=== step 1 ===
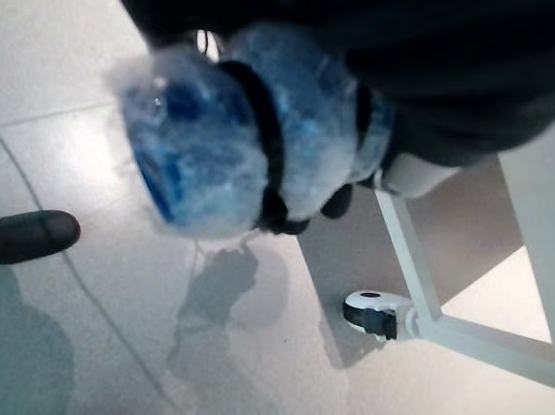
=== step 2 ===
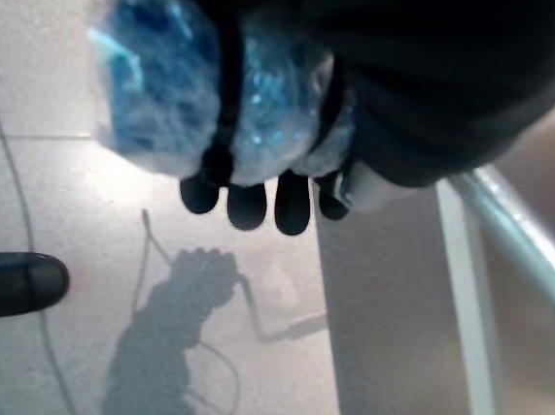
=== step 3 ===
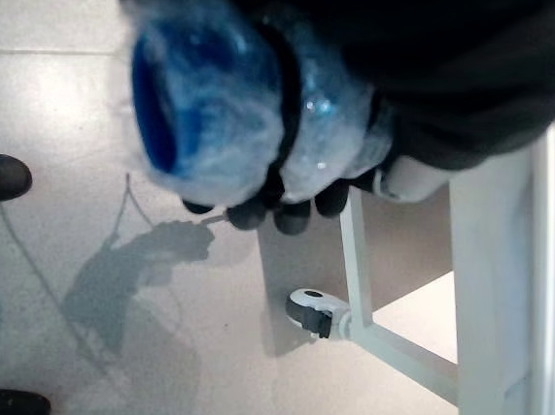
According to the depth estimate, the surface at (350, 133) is 8.7 cm from the camera.
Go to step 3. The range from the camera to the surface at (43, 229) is 47.3 cm.
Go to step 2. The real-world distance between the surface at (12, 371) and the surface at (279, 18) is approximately 45.4 cm.
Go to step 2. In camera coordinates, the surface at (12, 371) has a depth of 32.9 cm.
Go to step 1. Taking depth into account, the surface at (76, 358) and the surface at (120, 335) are 6.7 cm apart.
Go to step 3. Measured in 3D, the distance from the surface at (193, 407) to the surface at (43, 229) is 44.0 cm.
